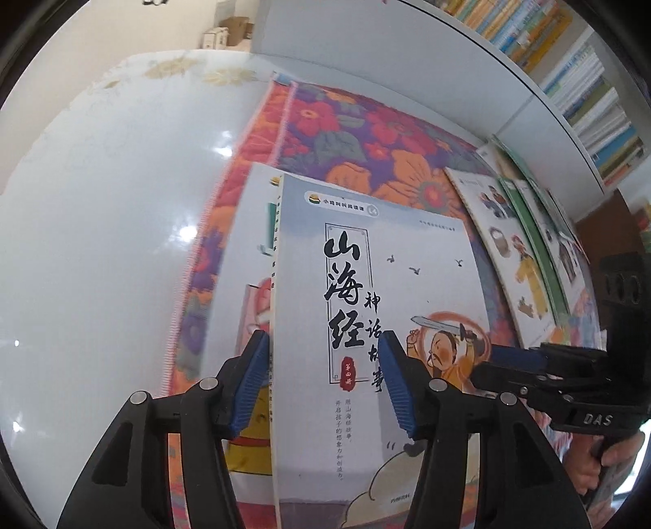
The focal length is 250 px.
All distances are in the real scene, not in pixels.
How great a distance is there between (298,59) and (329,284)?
0.388m

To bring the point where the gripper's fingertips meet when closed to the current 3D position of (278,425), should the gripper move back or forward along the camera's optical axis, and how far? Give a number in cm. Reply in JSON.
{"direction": "back", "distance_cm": 3.4}

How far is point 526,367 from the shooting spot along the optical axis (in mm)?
124

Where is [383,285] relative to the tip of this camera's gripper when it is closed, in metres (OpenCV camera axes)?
(0.036, -0.027, 0.014)

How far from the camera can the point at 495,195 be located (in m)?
0.256

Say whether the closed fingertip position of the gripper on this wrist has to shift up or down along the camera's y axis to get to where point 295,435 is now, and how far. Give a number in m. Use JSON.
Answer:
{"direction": "down", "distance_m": 0.039}

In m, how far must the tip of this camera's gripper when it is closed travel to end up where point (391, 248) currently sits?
0.072

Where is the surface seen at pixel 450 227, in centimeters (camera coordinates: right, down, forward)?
(11.2, -3.9, 19.7)

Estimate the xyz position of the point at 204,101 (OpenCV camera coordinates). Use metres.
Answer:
(-0.128, -0.183, 0.201)

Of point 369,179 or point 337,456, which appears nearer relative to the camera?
point 337,456

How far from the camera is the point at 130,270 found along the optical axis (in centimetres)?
12.3

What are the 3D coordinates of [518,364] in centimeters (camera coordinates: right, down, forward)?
(14.0, 6.7, 13.0)

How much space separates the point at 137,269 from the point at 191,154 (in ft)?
0.341

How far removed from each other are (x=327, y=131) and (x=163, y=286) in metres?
0.187

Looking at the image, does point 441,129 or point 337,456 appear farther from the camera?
point 441,129

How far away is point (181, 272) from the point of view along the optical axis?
5.29 inches

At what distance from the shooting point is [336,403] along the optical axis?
10.6cm

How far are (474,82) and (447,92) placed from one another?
5.9 centimetres

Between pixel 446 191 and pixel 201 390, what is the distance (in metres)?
0.260

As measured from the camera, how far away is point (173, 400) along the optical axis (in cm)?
6.4

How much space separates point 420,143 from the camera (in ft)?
0.824

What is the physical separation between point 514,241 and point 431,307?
0.614 feet

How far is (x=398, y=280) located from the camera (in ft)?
0.488

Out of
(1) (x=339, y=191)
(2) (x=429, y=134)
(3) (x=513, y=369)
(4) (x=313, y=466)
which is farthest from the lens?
(2) (x=429, y=134)

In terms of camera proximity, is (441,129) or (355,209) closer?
(355,209)

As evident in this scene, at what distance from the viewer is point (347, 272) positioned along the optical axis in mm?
141

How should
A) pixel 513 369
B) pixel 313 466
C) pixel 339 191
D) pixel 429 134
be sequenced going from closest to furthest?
pixel 313 466, pixel 513 369, pixel 339 191, pixel 429 134
